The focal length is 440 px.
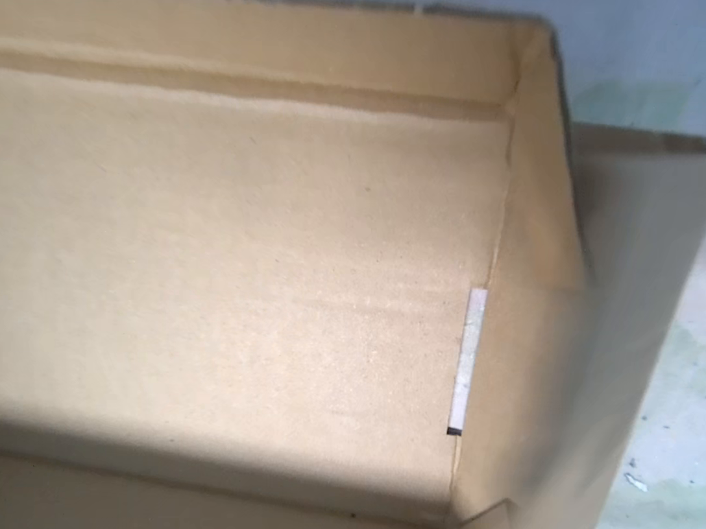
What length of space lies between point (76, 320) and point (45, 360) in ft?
0.090

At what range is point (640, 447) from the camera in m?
0.153

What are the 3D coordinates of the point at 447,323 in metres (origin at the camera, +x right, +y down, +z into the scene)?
(0.035, 0.020, 0.154)

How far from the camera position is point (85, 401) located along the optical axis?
199 millimetres

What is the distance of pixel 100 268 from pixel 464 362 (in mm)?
142

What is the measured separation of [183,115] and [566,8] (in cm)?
11.7

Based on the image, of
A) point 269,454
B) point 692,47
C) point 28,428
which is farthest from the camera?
point 28,428

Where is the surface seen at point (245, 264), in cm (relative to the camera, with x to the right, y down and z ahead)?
(-3.8, 0.1, 16.4)

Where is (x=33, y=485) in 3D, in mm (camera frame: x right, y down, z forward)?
(-144, 95, 204)

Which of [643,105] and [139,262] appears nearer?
[643,105]

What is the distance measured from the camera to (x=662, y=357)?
14.1cm

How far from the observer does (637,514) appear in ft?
0.528

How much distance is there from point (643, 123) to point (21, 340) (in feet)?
0.798

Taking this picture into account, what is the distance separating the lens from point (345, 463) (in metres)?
0.182

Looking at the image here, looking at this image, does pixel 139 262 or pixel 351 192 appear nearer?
pixel 351 192

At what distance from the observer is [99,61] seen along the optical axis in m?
0.152

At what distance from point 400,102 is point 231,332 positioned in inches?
3.95

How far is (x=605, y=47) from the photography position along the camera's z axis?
0.401 ft

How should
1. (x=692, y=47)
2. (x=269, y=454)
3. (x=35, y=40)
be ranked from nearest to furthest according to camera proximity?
(x=692, y=47) < (x=35, y=40) < (x=269, y=454)

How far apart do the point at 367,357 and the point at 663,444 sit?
11.7 centimetres

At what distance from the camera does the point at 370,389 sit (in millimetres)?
169

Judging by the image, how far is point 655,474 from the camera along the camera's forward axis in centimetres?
15.4

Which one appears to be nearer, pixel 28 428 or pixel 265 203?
pixel 265 203
